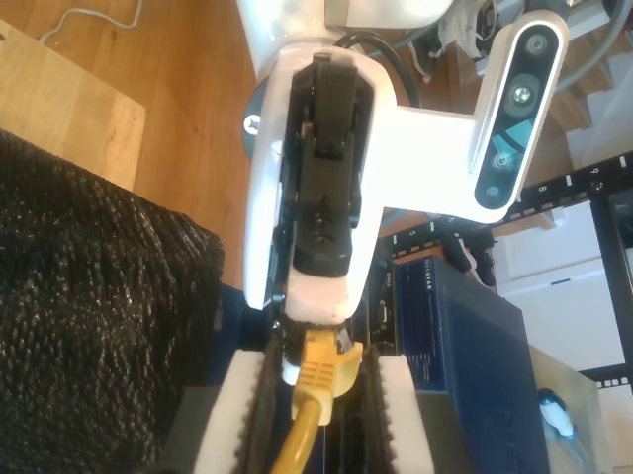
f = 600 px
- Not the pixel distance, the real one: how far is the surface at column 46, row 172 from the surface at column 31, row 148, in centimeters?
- approximately 2 cm
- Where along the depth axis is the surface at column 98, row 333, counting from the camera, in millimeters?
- approximately 521 mm
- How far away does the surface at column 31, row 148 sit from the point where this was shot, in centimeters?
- approximately 51 cm
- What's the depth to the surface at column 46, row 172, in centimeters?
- approximately 52 cm
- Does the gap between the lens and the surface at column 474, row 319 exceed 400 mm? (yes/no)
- yes
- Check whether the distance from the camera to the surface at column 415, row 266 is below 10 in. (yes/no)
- no
